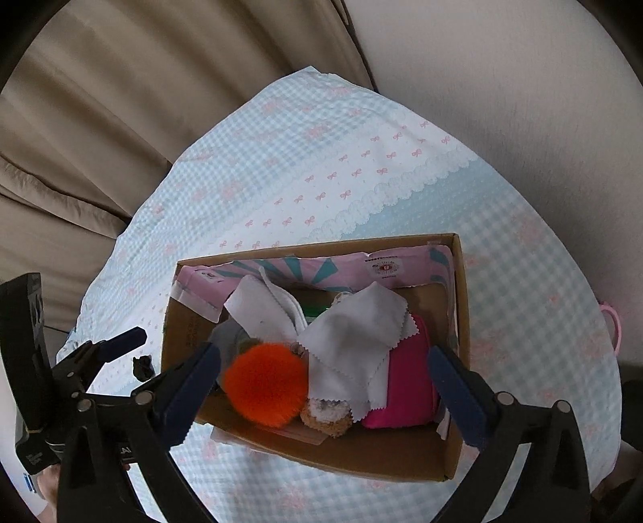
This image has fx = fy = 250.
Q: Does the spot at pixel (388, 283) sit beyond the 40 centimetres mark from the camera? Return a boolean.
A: False
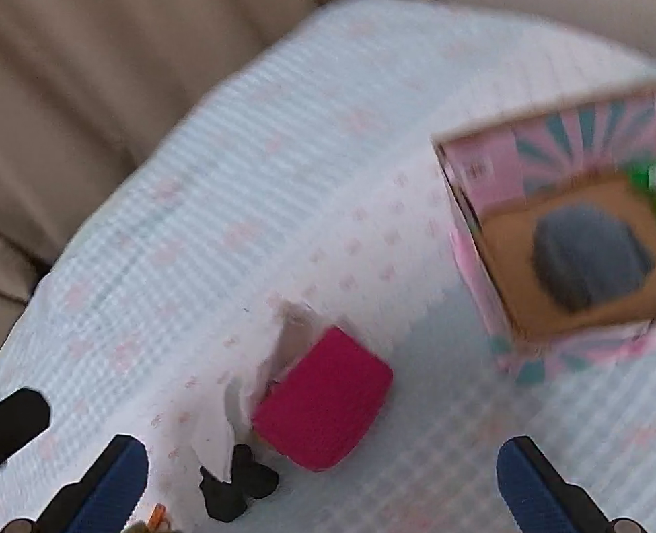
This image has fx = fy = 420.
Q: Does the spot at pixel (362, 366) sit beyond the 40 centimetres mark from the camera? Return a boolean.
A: False
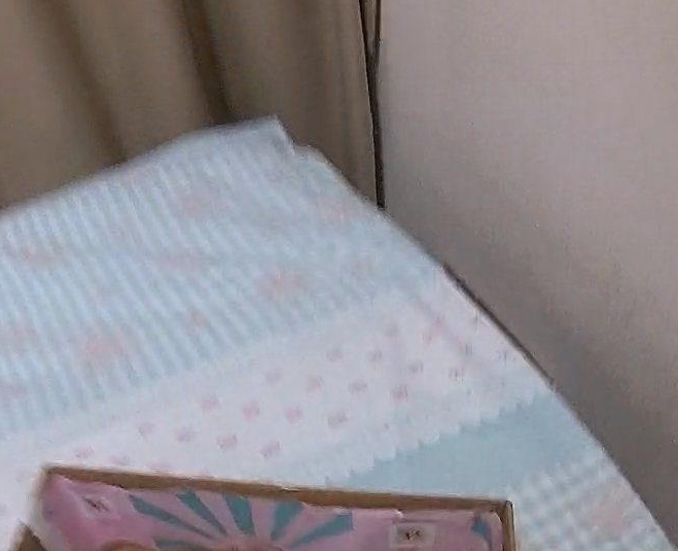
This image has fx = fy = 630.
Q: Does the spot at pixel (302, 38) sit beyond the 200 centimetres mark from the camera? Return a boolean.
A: False
